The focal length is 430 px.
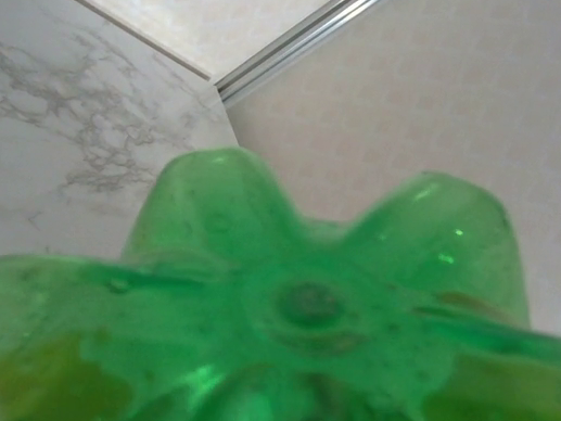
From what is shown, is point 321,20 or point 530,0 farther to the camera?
point 321,20

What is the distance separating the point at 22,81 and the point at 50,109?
0.031 meters

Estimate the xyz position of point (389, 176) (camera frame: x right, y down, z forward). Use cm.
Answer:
(17.2, -5.4, 67.8)

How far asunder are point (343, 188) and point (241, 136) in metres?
0.228

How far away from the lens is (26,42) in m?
0.406

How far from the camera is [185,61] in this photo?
706mm

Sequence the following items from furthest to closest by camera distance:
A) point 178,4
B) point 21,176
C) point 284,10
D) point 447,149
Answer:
point 284,10 → point 447,149 → point 178,4 → point 21,176

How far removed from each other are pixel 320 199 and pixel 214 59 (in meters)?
0.305

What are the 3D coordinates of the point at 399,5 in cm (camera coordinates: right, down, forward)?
(19.4, -33.3, 69.5)

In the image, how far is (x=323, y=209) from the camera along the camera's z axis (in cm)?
72.0

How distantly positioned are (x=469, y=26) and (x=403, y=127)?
0.575 feet

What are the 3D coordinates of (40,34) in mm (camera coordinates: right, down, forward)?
(-243, -179, 428)

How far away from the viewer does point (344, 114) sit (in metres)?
0.722

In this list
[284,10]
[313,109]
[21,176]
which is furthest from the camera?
[313,109]

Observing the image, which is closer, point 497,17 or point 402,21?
point 497,17

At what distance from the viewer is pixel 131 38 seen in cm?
58.8

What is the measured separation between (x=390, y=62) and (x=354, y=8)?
11.0cm

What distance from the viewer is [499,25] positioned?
624 millimetres

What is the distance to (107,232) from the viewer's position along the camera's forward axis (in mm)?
384

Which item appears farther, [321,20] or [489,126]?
[321,20]

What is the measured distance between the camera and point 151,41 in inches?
24.91

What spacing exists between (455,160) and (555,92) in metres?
0.154

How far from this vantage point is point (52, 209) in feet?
1.126
